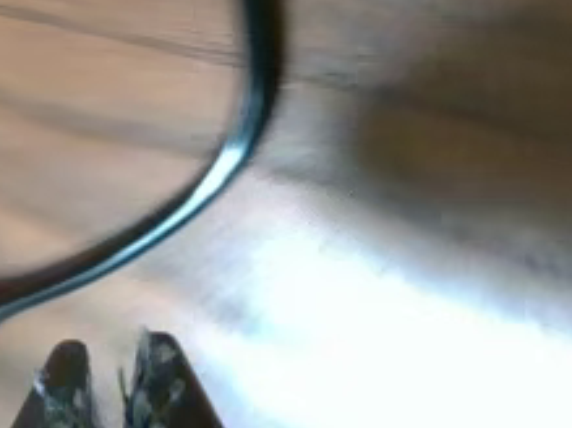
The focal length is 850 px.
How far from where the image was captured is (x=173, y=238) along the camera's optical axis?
13.5cm

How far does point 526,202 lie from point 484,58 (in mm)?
18

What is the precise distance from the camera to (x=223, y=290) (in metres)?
0.134

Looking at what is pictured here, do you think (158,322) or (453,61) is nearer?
(453,61)

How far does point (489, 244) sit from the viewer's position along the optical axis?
0.114 metres

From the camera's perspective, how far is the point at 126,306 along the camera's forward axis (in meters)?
0.143

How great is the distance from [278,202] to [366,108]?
0.77 inches

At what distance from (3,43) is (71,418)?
0.086 metres

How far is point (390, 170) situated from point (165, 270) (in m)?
0.041

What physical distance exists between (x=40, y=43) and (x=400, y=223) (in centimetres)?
6.5

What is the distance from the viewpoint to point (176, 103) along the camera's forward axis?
0.127m

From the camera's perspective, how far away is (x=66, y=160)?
0.140 meters

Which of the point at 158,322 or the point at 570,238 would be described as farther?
the point at 158,322

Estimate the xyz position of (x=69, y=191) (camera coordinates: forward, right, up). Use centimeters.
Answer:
(14.1, -3.7, 0.4)

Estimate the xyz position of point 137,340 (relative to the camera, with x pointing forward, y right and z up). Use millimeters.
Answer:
(143, -25, -21)

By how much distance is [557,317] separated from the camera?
0.372ft

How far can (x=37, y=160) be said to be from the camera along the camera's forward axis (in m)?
0.143

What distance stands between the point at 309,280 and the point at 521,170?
33 mm

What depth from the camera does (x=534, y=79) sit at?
0.106 m

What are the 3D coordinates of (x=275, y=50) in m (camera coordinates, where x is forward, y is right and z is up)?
(0.118, -0.002, 0.023)
